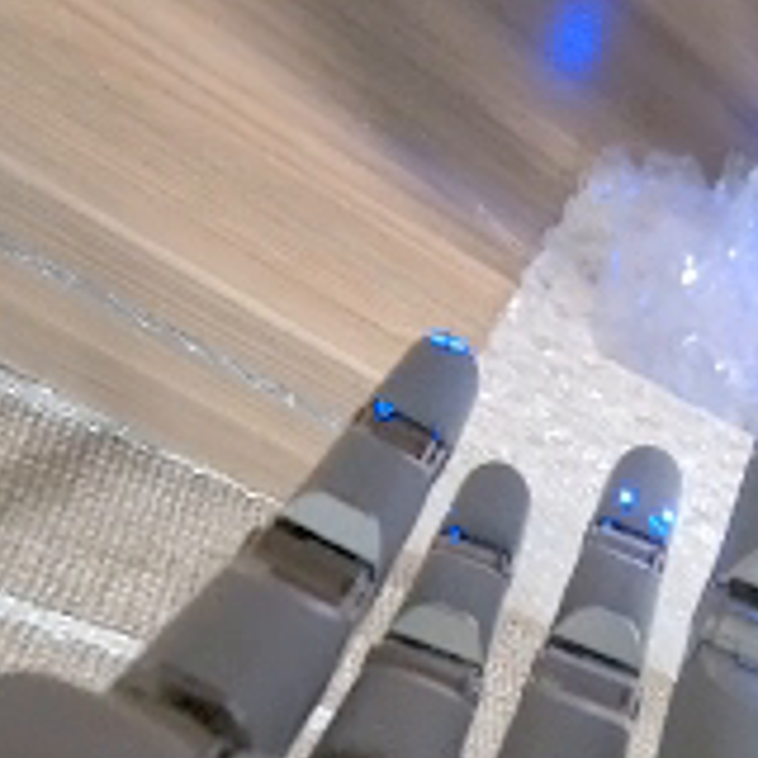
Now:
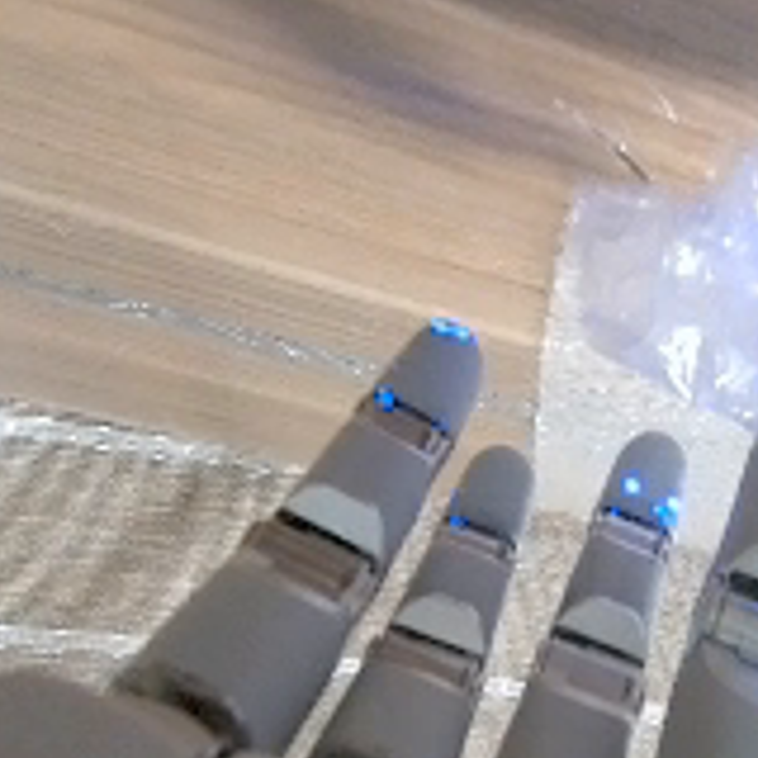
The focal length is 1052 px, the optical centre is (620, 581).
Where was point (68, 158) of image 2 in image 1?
[0, 114]
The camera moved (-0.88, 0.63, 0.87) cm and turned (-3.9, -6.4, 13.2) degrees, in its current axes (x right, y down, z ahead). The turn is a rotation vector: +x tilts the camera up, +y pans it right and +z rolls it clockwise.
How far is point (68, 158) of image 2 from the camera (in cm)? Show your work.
Match in image 1: (0, 114)
Lens distortion: small, but non-square pixels can throw off triangulation
Estimated depth ≈ 23.9 cm
